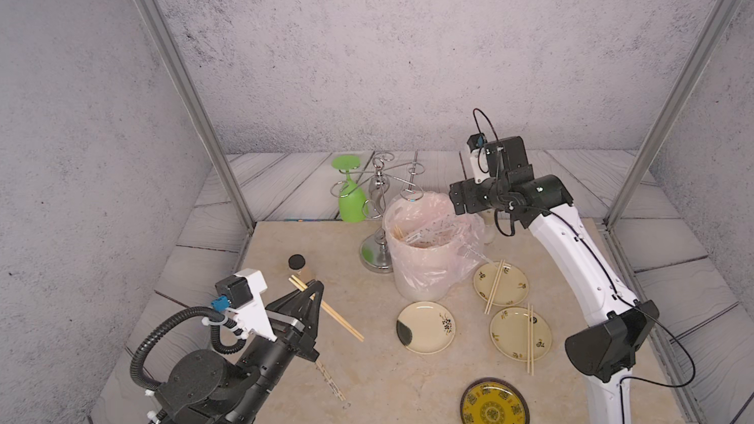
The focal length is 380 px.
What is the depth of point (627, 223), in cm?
120.5
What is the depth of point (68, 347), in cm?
60.6
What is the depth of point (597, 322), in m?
0.530
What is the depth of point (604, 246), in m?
1.186
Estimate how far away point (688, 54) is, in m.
0.879
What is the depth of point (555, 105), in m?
0.979
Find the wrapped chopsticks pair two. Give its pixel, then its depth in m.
(354, 404), 0.867 m
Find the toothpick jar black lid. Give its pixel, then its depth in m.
(297, 261), 1.022 m
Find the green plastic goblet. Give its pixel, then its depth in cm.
(351, 199), 103.6 cm
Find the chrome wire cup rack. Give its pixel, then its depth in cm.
(376, 204), 98.4 cm
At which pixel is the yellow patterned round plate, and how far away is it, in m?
(494, 411), 0.851 m
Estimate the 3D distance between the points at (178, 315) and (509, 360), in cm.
75.3
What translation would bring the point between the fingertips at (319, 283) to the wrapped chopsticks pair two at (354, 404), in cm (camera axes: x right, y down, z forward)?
0.7, 30.2, 30.9
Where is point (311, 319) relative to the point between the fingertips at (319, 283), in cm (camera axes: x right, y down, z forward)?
-0.6, 4.9, -2.1
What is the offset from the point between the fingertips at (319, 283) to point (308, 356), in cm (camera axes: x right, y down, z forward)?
0.1, 9.0, -6.3
